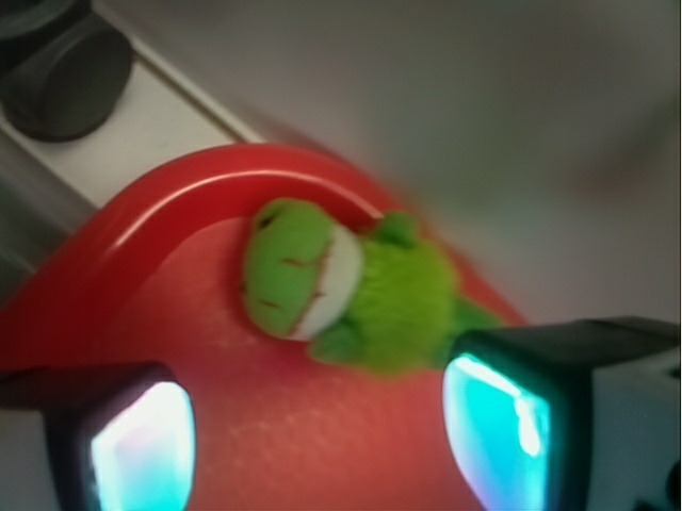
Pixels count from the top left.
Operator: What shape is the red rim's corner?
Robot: It is a smooth, rounded curve.
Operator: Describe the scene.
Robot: A green plush toy with a white mouth area lies against the raised rim of a red, tray-like surface. Two gripper fingers with shiny, bluish pads reach in from the lower corners. A dark rounded object sits on a pale surface at the upper left, and the background is grey and blurry.
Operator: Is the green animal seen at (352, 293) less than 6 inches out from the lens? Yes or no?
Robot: yes
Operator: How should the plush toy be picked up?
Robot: Grip it gently around its soft body and lift it clear of the raised rim.
